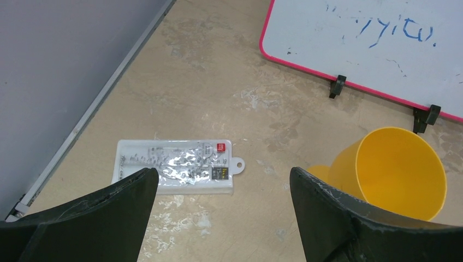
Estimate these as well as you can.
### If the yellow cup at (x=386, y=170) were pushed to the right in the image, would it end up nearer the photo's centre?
no

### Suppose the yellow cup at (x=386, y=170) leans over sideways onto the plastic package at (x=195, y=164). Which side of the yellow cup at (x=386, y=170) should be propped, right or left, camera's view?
left

